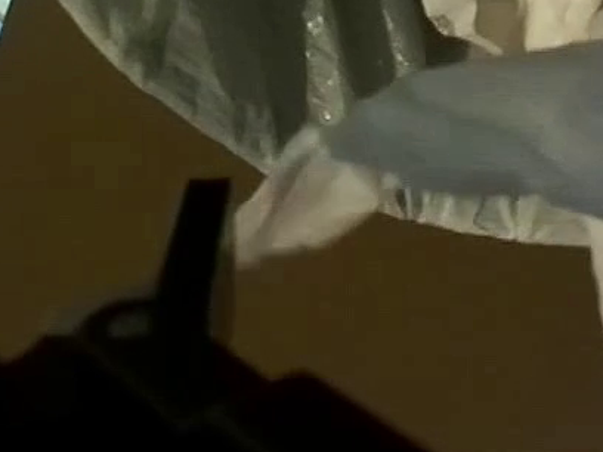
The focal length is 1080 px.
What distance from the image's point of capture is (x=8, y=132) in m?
1.00

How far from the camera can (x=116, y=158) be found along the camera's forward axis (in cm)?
85.8

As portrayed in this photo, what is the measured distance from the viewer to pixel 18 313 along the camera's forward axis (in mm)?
882

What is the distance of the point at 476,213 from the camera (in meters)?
0.33

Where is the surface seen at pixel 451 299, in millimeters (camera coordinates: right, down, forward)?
(71, 34, 516)

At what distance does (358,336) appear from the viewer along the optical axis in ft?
1.81

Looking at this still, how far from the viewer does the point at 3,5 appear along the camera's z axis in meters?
2.03

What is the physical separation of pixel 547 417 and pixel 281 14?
0.24m

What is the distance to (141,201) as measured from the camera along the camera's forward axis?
80.8 cm

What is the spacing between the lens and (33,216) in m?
0.92

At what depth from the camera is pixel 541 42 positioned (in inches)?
12.22

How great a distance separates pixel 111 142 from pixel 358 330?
1.250ft

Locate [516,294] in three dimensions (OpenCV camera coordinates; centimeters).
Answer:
(9.7, 3.0, 49.3)

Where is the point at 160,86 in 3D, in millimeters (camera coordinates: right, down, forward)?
(-36, -36, 277)
